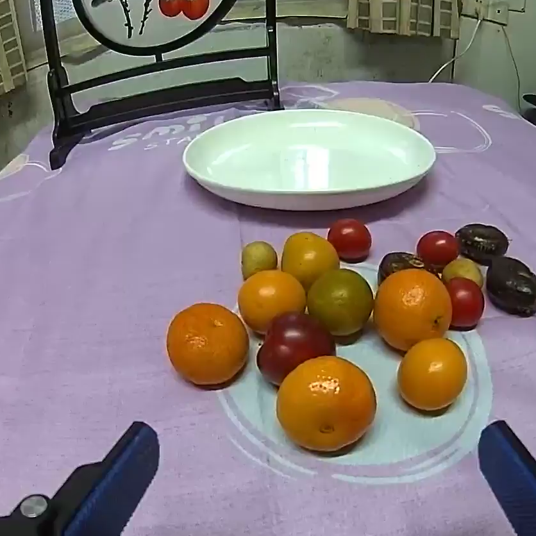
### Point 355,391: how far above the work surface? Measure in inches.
1.3 inches

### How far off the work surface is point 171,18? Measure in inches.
6.7 inches

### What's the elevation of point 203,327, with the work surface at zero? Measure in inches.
1.1 inches

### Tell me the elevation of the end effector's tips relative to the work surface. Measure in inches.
2.1 inches

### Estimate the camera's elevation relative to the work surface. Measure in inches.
6.7 inches

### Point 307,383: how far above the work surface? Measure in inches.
1.4 inches

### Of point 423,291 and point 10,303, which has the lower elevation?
point 10,303

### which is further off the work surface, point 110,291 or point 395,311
point 395,311

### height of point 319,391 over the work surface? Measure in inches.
1.4 inches

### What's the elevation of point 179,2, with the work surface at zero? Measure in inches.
7.6 inches

